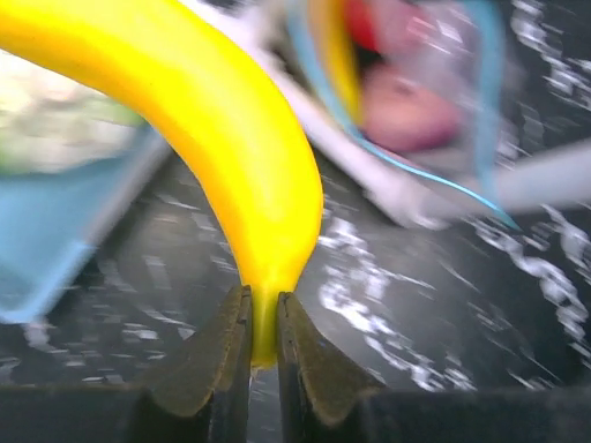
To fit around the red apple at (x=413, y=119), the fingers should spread 0.049m.
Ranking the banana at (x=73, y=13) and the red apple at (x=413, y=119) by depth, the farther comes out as the red apple.
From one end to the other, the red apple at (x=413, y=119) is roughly 0.073m.
